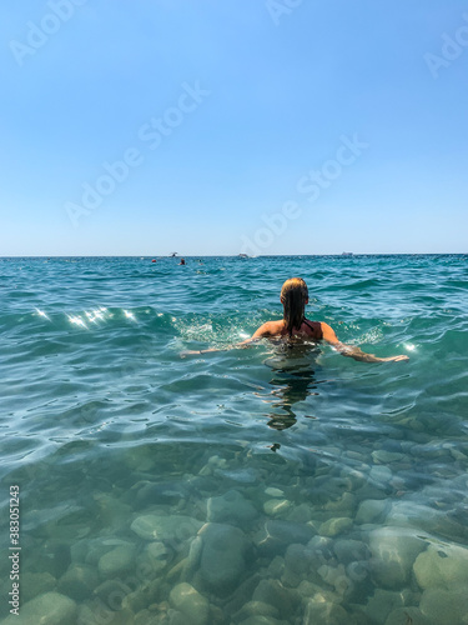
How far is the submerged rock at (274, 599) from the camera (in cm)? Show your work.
Edges: (257, 584), (299, 611)
True span ≈ 28.4 cm
Span in pixels = √((299 − 257)² + (611 − 584)²) = 50 px
Focal length ≈ 390 px
Depth = focal length × true span ÷ span in pixels = 390 × 28.4 ÷ 50 = 221.5 cm
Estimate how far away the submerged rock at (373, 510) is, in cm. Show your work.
Edges: (356, 511), (389, 511)
True span ≈ 23.8 cm
Span in pixels = 389 − 356 = 33 px
Depth = focal length × true span ÷ span in pixels = 390 × 23.8 ÷ 33 = 281.3 cm
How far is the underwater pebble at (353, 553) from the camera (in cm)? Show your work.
Edges: (333, 551), (369, 551)
True span ≈ 23.2 cm
Span in pixels = 369 − 333 = 36 px
Depth = focal length × true span ÷ span in pixels = 390 × 23.2 ÷ 36 = 251.3 cm
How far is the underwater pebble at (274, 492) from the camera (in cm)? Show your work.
Edges: (264, 490), (284, 495)
True span ≈ 15.9 cm
Span in pixels = √((284 − 264)² + (495 − 490)²) = 21 px
Depth = focal length × true span ÷ span in pixels = 390 × 15.9 ÷ 21 = 295.3 cm
